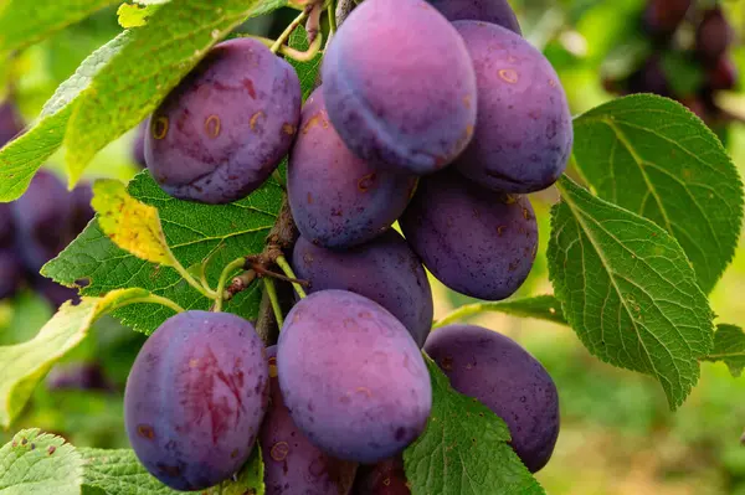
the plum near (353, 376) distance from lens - 30.6 cm
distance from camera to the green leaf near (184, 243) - 37.9 cm
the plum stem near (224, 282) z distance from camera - 34.3 cm
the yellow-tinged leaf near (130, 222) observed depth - 34.1 cm
